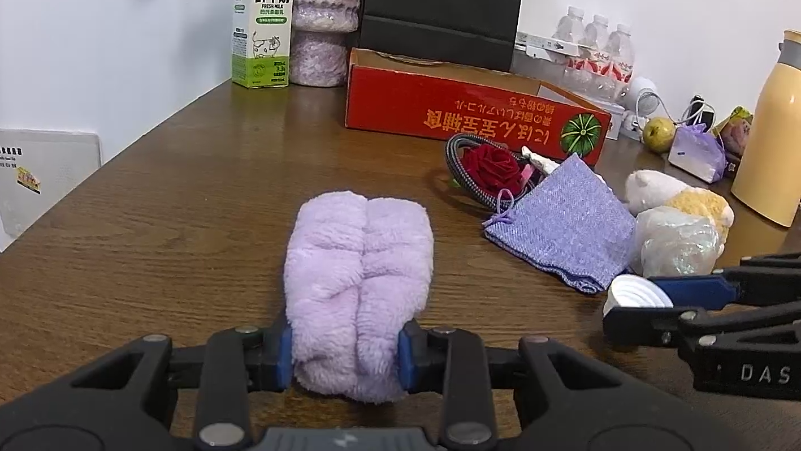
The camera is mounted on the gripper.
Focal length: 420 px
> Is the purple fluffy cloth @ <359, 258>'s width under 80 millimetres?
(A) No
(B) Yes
(B)
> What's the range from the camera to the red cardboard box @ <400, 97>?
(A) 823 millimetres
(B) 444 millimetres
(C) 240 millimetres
(B)
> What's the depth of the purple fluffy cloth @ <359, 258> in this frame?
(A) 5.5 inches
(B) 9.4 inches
(A)
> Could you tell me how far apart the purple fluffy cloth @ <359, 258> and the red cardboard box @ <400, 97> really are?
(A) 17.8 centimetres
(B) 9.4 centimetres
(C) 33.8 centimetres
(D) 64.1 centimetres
(C)
